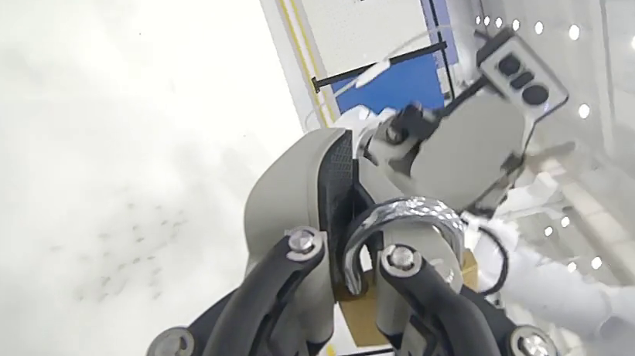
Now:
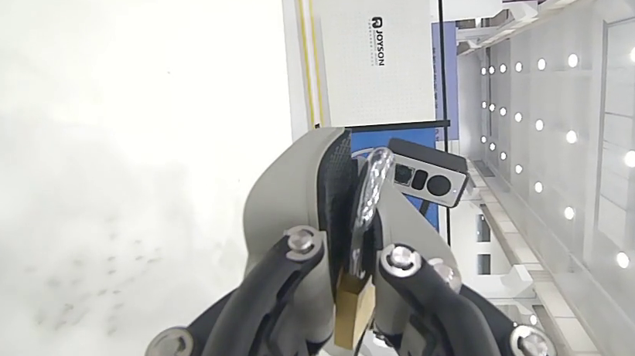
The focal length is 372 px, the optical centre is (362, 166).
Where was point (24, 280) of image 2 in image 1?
[54, 260]
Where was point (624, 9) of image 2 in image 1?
out of view
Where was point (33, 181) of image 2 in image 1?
[33, 163]
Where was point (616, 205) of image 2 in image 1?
[631, 92]
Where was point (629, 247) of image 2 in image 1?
out of view
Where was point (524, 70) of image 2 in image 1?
out of view
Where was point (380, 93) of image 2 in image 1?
[369, 30]
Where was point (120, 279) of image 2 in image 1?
[151, 245]
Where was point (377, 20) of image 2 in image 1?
out of view
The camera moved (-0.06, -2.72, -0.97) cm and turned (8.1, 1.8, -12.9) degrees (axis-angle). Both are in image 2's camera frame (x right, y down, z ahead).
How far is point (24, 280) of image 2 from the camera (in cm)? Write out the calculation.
Match in image 1: (54, 260)
Lens distortion: too large to triangulate
Depth ≈ 21.4 cm
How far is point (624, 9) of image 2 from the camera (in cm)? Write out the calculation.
Match in image 1: out of view, so can't triangulate
Depth ≈ 546.1 cm
